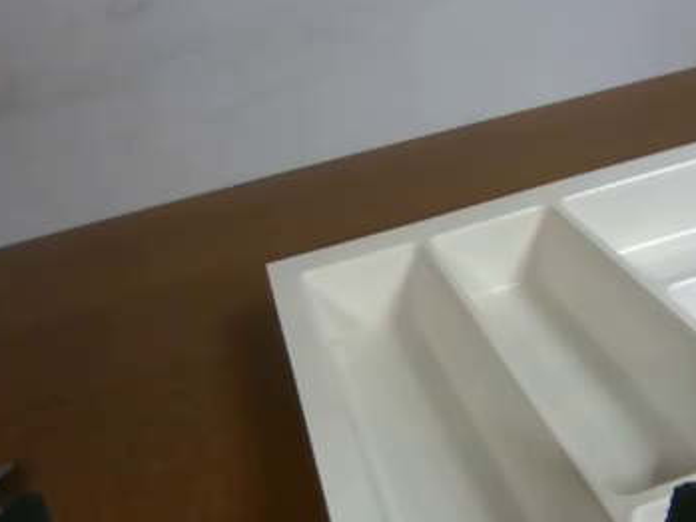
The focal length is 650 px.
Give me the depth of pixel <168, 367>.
~15.7 inches
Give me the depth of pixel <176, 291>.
~18.6 inches
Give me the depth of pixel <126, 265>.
~20.5 inches
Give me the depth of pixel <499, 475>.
~11.2 inches
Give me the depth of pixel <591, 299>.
~13.7 inches
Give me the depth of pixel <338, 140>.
~24.4 inches
